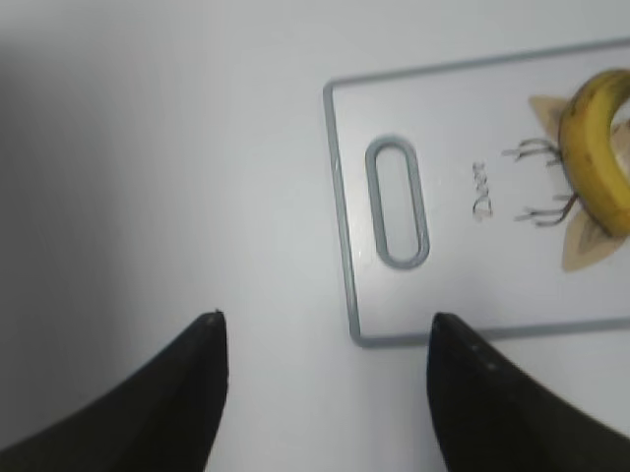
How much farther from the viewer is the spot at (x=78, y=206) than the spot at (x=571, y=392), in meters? 0.074 m more distance.
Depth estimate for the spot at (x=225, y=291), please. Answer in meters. Its depth is about 0.399 m.
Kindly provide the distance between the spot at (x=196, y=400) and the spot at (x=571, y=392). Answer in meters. Roughly 0.343 m.
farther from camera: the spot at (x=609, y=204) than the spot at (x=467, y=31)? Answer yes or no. No.
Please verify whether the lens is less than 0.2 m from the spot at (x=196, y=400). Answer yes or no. Yes.
